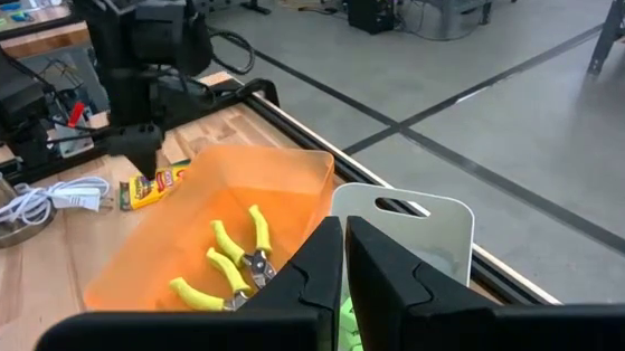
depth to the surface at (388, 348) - 0.07 m.
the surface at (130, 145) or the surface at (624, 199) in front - The surface at (130, 145).
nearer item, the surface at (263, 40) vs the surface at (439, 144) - The surface at (439, 144).
